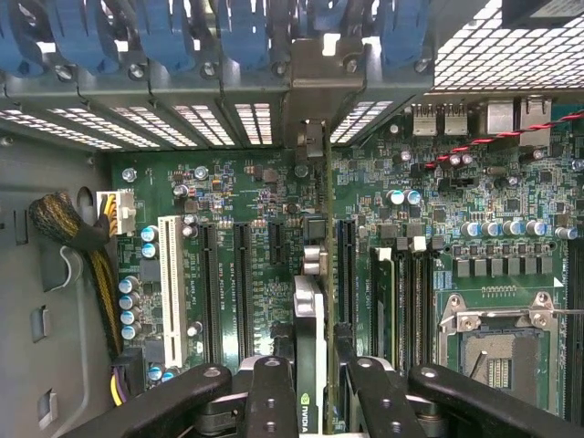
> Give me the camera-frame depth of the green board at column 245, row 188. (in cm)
21.3 cm
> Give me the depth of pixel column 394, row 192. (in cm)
20.8 cm
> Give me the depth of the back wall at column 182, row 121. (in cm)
13.9 cm
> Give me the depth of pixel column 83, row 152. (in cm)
19.1 cm
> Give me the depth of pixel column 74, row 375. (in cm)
17.8 cm
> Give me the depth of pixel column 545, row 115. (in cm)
18.8 cm
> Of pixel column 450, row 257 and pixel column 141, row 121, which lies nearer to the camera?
Pixel column 141, row 121
